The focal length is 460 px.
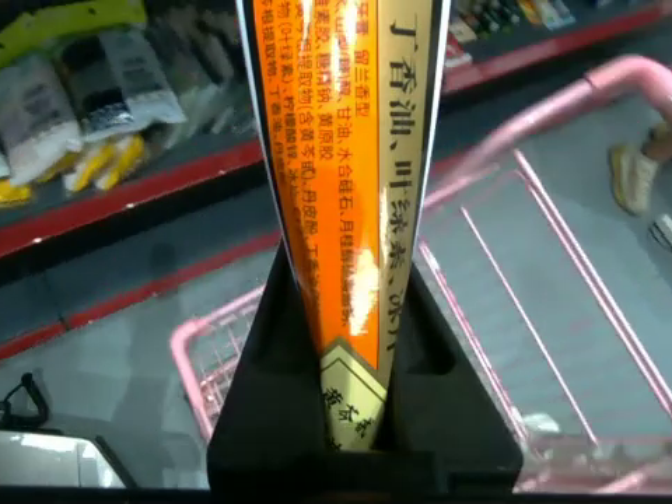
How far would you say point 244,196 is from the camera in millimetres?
1178

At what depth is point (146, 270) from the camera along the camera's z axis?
42.30 inches

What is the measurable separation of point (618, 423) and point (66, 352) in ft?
5.05

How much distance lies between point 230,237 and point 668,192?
1527mm

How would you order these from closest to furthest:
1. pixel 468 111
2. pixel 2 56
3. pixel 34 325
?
pixel 2 56
pixel 34 325
pixel 468 111

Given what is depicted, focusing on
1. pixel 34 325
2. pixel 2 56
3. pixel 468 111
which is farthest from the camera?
pixel 468 111

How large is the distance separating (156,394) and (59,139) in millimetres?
703

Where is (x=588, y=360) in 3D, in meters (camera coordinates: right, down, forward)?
(0.749, 0.326, 1.448)

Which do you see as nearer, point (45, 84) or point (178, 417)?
point (45, 84)

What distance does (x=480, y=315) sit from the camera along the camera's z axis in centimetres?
139.1

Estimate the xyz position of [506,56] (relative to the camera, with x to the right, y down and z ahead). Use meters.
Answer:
(0.363, -0.423, 1.031)

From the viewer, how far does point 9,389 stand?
3.352 ft

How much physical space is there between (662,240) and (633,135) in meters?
0.38

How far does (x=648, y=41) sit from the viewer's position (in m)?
1.73

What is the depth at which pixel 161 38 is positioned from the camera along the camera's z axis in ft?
2.51

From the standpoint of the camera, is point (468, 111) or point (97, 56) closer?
point (97, 56)

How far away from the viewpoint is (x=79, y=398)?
3.488ft

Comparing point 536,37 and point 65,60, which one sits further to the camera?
point 536,37

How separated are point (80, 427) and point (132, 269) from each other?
39.9cm

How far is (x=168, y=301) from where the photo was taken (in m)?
1.17

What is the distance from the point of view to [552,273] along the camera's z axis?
1.50 m

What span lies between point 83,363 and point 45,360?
0.09 meters

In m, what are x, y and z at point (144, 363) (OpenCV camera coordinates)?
(-0.485, 0.281, 1.123)
